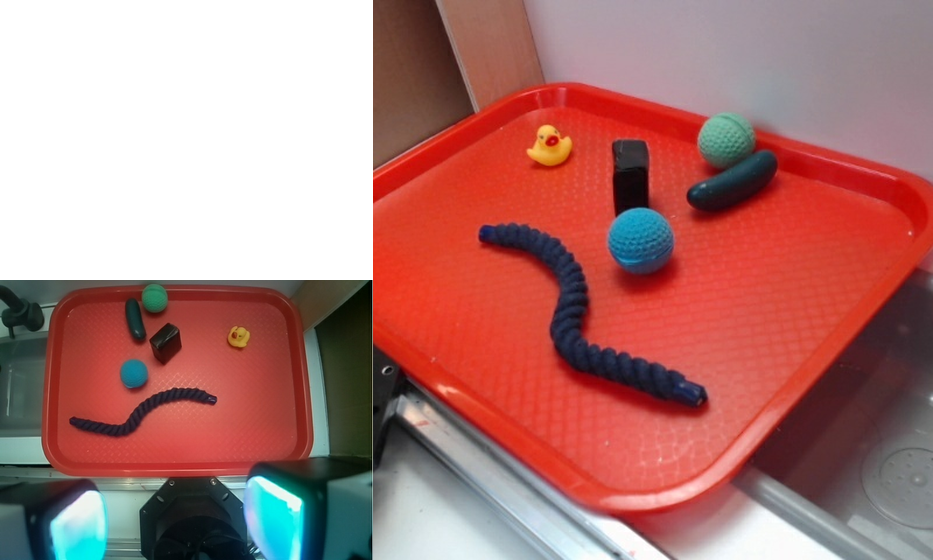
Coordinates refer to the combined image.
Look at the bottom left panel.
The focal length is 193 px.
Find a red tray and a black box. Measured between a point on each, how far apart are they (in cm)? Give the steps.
Red tray: at (262, 397), depth ~ 30.0 cm
Black box: at (166, 342), depth ~ 26.2 cm
Difference in the image plane ~ 16.5 cm
Depth difference = 30.0 - 26.2 = 3.8 cm
Distance = sqrt(difference in the image plane**2 + depth difference**2) = sqrt(16.5**2 + 3.8**2) = 16.9 cm
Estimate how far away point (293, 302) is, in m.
0.311
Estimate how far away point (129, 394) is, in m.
0.296
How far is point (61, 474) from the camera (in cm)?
28.5
